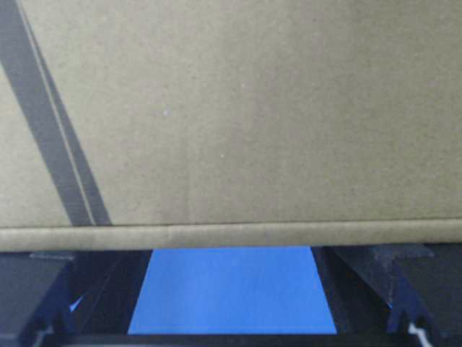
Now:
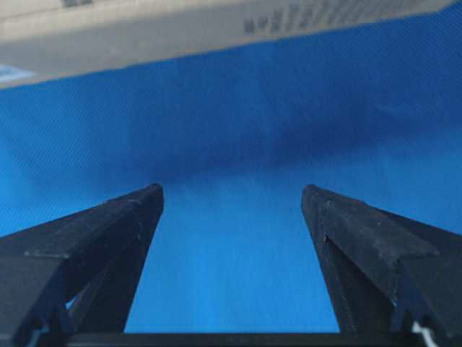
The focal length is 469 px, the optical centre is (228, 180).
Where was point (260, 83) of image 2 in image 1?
hidden
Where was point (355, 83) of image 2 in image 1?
hidden
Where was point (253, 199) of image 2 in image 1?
[238, 266]
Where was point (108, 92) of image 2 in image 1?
hidden
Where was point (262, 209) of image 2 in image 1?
[244, 274]
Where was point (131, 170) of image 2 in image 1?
hidden
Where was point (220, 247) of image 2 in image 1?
[208, 296]
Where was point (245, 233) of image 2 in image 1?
[228, 289]
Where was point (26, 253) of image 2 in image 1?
on the gripper
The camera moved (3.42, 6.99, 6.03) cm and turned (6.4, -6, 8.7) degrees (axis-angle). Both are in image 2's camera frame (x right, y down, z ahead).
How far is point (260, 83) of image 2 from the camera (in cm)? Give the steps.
In image 1: hidden, so can't triangulate
Depth by eye ~ 20.5 cm
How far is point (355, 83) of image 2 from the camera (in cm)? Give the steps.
In image 1: hidden, so can't triangulate
Depth by eye ~ 20.3 cm
